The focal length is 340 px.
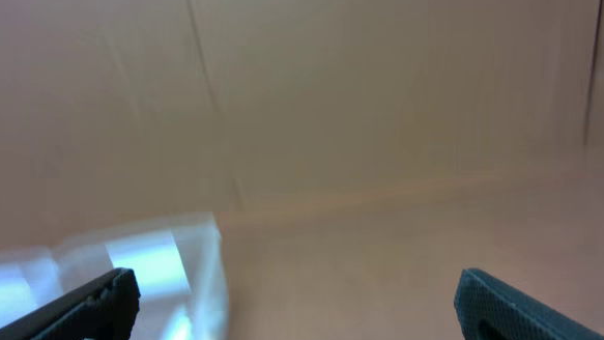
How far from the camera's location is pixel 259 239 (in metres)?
0.535

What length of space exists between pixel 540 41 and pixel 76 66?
78.0 centimetres

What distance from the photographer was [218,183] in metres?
0.638

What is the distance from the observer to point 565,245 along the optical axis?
40.6cm

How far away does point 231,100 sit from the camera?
579 mm

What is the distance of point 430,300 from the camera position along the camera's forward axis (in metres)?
0.363

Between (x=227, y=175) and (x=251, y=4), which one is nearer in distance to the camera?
(x=251, y=4)

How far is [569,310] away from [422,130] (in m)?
0.360

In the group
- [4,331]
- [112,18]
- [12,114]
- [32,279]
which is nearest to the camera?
[4,331]

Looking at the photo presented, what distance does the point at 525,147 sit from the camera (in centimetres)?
63.9

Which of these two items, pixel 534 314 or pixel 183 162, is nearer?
pixel 534 314

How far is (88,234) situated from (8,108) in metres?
0.270

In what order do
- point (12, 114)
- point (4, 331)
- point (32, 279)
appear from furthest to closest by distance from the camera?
1. point (12, 114)
2. point (32, 279)
3. point (4, 331)

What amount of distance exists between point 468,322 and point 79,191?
716mm

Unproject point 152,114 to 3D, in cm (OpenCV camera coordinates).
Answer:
(-26.3, -9.8, 58.1)

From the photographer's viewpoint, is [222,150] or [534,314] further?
[222,150]

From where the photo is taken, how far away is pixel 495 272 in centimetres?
38.4

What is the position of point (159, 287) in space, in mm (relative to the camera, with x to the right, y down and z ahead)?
(-177, 146, 412)

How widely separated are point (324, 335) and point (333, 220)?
0.738 ft

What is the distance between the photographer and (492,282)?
3.23 inches

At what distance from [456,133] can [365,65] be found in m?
0.214

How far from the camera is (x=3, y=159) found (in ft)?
1.957

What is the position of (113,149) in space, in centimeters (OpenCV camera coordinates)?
(-34.5, -3.7, 60.1)
